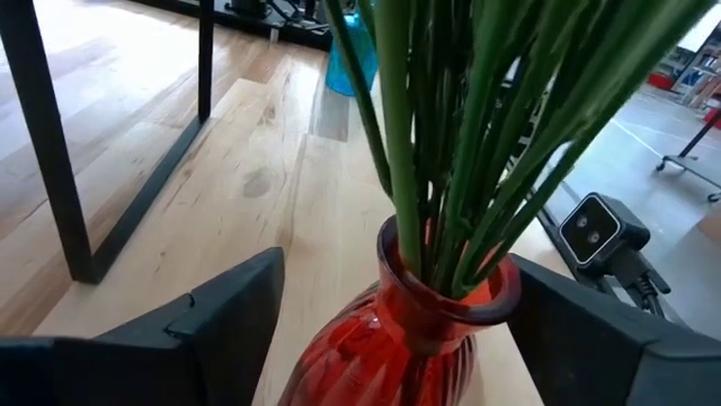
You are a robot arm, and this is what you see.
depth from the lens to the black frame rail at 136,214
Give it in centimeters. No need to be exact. Around 21 cm
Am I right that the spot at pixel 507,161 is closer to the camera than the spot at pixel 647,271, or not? Yes
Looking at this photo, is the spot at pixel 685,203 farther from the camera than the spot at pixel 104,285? Yes
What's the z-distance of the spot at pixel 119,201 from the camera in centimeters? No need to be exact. Around 22 cm
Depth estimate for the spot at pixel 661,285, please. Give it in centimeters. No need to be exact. Around 22 cm
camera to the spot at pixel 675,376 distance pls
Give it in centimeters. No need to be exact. Around 5 cm
